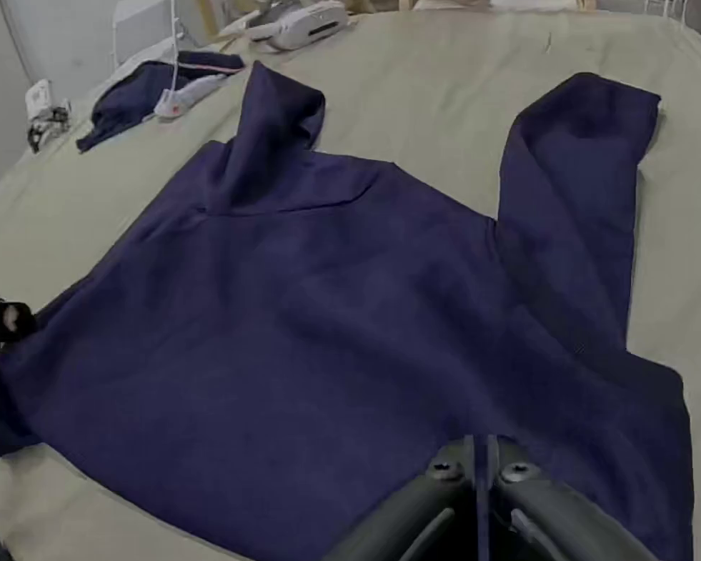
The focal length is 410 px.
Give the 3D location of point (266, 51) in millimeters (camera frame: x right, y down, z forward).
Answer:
(-216, -492, 815)

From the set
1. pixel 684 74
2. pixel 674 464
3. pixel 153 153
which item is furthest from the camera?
pixel 153 153

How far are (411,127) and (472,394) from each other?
0.321 metres

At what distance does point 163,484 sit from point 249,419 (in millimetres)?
83

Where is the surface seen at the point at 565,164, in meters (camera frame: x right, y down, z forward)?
(0.191, -0.107, 0.321)

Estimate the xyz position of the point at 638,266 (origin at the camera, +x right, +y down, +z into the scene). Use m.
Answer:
(0.206, -0.009, 0.242)

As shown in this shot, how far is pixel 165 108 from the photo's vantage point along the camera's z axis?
2.207 ft

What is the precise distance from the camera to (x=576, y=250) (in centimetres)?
25.8

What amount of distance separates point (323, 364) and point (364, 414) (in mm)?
47

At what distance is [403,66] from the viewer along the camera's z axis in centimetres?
56.5

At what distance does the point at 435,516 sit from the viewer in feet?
0.242

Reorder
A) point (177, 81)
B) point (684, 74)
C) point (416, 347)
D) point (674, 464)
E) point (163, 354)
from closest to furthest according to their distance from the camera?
point (674, 464), point (416, 347), point (163, 354), point (684, 74), point (177, 81)

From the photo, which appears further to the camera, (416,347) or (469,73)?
(469,73)

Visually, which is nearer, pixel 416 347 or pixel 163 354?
pixel 416 347

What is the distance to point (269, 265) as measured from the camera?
34.5 cm

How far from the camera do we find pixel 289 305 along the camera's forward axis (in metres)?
0.310

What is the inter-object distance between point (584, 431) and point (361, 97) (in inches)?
19.03

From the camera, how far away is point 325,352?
10.79 inches

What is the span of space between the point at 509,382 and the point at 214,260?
27.6 centimetres

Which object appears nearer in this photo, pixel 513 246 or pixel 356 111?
pixel 513 246

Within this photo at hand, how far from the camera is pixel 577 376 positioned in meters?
0.207

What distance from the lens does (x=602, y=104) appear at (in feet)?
1.176

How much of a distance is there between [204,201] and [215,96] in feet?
1.218
